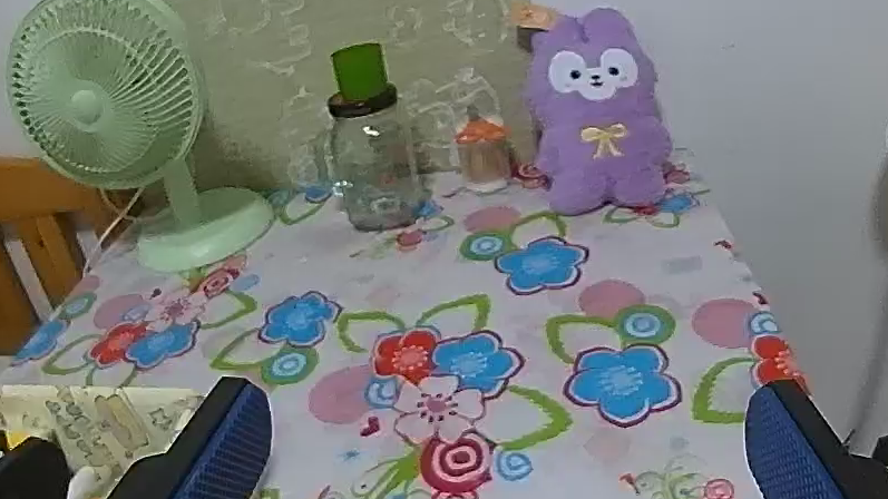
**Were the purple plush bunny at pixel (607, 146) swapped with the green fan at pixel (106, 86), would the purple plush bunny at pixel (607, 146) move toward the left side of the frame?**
yes

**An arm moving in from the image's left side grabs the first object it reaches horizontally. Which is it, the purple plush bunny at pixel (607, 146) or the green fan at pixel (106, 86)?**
the green fan

